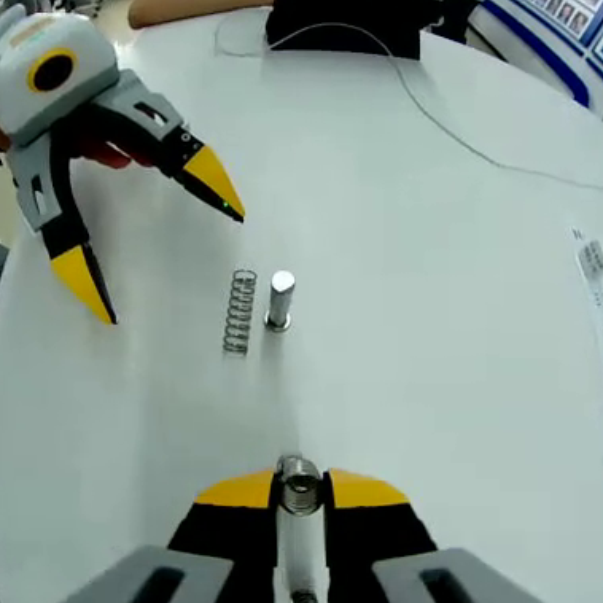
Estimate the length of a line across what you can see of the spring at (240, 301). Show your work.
True size ≈ 5.6 cm
Edges: (234, 352), (245, 269)
Size in the image = √((245 - 234)² + (352 - 269)²) = 84 px
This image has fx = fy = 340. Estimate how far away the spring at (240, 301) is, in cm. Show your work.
Distance = focal length × true size / size in the image = 340 × 5.6 / 84 = 22.7 cm
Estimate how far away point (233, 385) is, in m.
0.20
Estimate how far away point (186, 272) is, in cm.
21.8
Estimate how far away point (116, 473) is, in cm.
16.7
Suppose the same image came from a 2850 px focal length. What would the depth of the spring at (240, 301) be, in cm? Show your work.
Distance = focal length × true size / size in the image = 2850 × 5.6 / 84 = 190.0 cm
